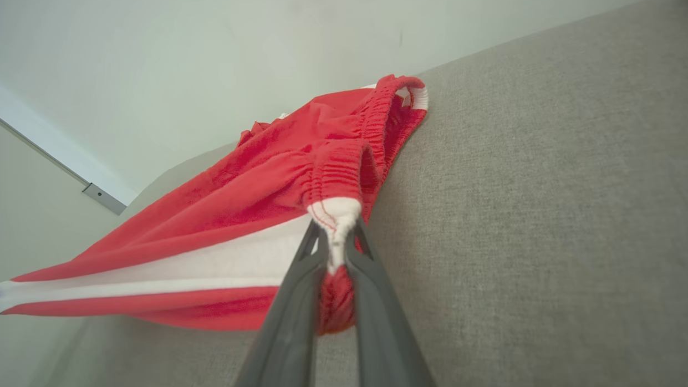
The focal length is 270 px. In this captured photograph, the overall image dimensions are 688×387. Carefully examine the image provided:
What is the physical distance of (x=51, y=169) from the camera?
2.998 ft

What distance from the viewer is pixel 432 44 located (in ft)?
1.389

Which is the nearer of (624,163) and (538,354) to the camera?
(538,354)

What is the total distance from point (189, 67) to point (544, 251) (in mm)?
678

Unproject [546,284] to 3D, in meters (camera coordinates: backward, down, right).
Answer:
(-0.099, 0.035, 0.078)

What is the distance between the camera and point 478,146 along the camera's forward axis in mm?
167

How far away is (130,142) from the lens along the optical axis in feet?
2.665

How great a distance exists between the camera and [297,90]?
54.1 cm

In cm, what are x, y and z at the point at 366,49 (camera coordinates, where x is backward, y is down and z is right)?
(-45.6, -23.5, 3.8)

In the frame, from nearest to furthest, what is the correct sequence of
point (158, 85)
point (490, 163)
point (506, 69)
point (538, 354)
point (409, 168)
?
point (538, 354), point (490, 163), point (409, 168), point (506, 69), point (158, 85)

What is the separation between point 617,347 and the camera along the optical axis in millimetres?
77

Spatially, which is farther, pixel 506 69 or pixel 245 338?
pixel 506 69

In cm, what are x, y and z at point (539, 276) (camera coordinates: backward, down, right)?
(-10.2, 3.3, 7.7)

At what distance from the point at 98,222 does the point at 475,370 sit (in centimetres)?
131.1

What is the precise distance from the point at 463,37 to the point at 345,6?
7.13 inches

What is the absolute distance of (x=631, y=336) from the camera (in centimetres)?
7.7

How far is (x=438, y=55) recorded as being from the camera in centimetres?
43.3

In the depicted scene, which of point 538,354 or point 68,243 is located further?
point 68,243

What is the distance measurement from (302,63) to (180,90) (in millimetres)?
316

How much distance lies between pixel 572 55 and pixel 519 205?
14.5 cm

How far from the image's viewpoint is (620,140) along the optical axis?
12.3 cm

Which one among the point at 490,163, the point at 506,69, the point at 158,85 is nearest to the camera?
the point at 490,163

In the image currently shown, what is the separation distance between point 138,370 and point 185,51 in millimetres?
573
